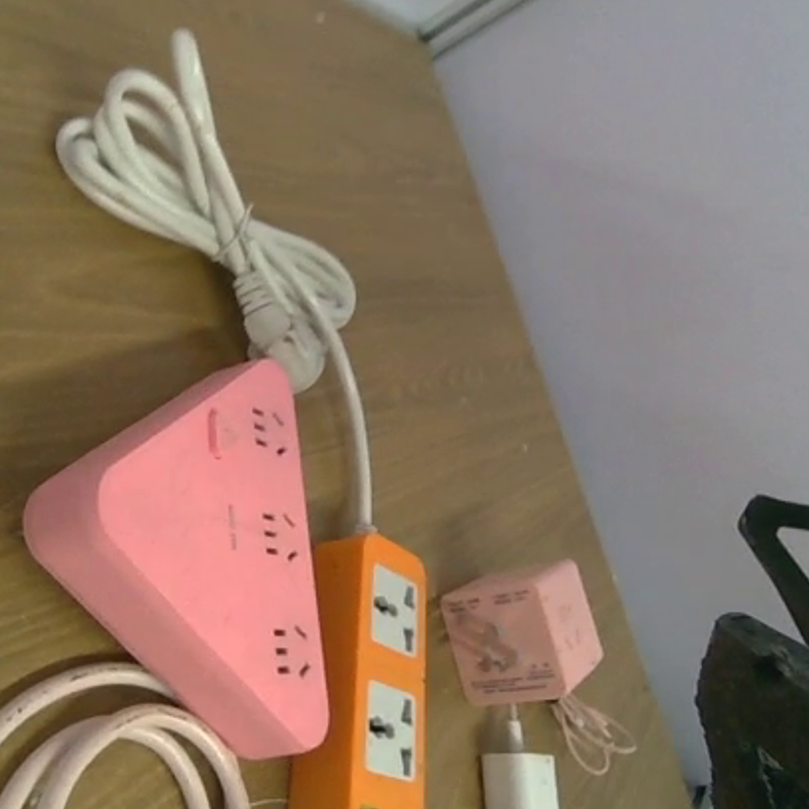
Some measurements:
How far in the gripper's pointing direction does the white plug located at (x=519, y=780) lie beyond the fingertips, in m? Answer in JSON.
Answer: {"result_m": 0.198}
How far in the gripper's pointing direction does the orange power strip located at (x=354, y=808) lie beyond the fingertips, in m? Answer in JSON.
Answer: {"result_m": 0.117}
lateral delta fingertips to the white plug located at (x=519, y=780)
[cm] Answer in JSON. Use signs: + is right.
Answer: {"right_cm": 9.2}
